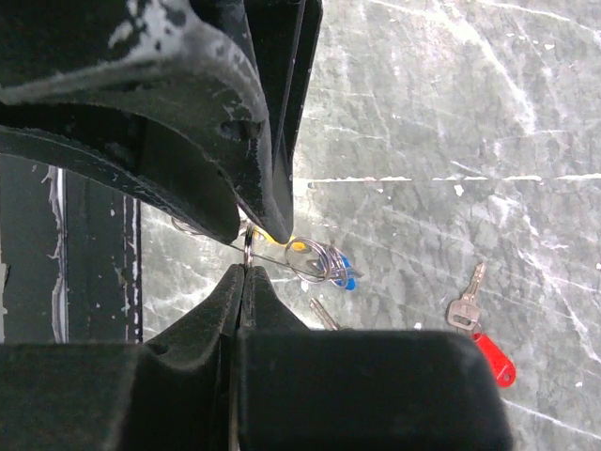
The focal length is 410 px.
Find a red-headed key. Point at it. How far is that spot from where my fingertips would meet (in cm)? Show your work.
Where the fingertips would meet: pixel (247, 274), depth ≈ 14.9 cm
Red-headed key: pixel (503, 366), depth ≈ 31.4 cm
Forward = object depth - fingertip depth = 31.4 - 14.9 = 16.5 cm
Right of the fingertips ≈ 19.2 cm
Down from the fingertips ≈ 9.3 cm
Total distance = √(forward² + right² + down²) = √(16.5² + 19.2² + 9.3²) = 27.0 cm
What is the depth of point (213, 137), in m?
0.08
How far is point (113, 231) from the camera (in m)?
0.34
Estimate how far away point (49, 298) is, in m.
0.34
